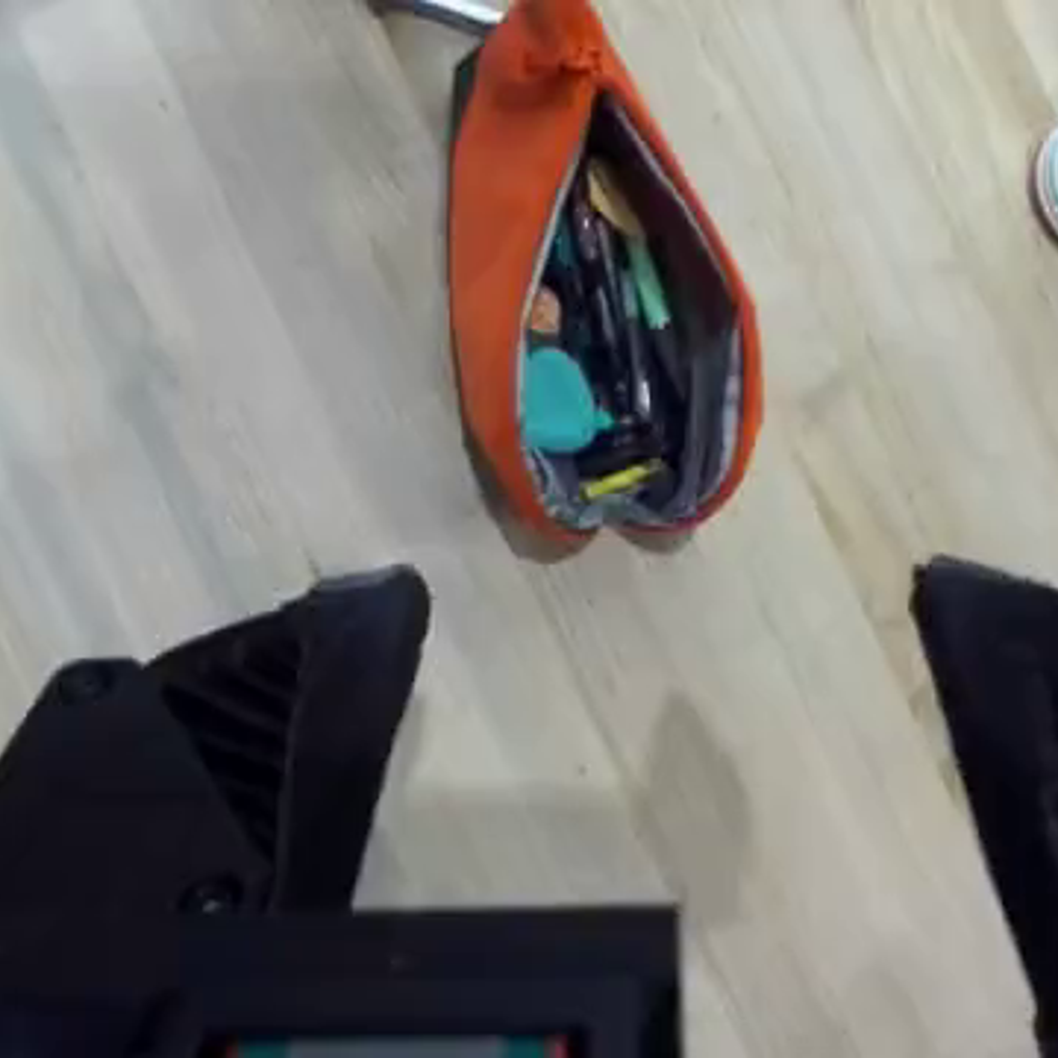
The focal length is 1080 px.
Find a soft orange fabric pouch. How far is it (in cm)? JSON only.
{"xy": [548, 104], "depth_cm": 39.6}
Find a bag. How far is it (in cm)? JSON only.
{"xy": [606, 342], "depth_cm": 43.9}
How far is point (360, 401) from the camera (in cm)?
44.5
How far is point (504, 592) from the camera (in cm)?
45.0
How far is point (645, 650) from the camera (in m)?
0.465
